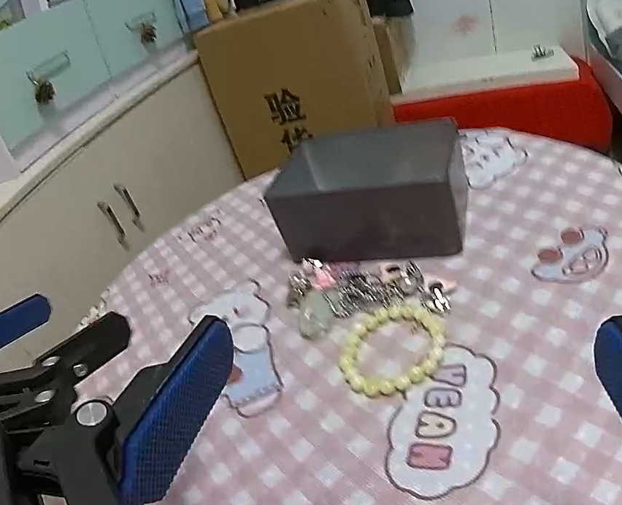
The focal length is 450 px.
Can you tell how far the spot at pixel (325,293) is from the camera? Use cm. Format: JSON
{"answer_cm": 34.0}
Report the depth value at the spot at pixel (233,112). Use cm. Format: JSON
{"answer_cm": 126.2}
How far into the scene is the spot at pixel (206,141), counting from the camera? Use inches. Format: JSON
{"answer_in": 49.5}
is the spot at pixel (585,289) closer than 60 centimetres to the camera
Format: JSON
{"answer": true}
